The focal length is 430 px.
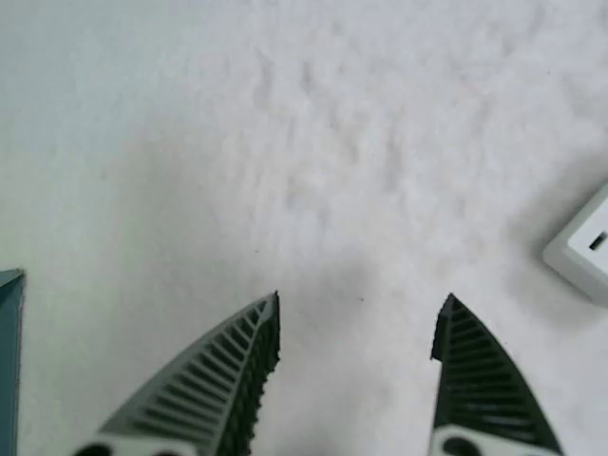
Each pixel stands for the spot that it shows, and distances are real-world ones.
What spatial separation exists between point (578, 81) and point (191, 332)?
6.32 inches

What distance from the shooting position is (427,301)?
0.474ft

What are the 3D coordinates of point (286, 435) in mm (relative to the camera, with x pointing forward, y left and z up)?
(148, 3, -72)

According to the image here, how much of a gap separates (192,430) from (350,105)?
0.404 feet

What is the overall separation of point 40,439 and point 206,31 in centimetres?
17.7

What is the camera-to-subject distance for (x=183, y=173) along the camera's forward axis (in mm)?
175

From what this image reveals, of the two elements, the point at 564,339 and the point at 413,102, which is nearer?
the point at 564,339

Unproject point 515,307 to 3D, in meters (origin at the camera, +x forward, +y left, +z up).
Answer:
(0.138, -0.070, -0.027)

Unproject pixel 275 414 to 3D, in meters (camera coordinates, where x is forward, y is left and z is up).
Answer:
(0.150, 0.006, -0.066)

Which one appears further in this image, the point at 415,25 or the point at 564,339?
the point at 415,25

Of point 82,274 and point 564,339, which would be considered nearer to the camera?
point 564,339

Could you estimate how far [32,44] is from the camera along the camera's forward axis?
205 millimetres

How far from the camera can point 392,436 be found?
0.140m

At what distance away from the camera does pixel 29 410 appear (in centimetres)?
17.1

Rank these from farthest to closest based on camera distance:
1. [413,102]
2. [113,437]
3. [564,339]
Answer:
1. [413,102]
2. [564,339]
3. [113,437]

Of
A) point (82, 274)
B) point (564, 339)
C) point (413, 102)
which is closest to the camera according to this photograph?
point (564, 339)

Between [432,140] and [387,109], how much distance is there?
20 mm

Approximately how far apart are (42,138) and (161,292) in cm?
9.3

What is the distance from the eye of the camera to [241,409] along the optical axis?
0.300 feet

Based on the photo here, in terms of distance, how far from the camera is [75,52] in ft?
0.649

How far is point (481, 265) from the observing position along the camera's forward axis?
0.142 meters

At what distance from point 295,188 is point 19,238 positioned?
0.124 meters

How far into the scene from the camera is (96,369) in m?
0.168
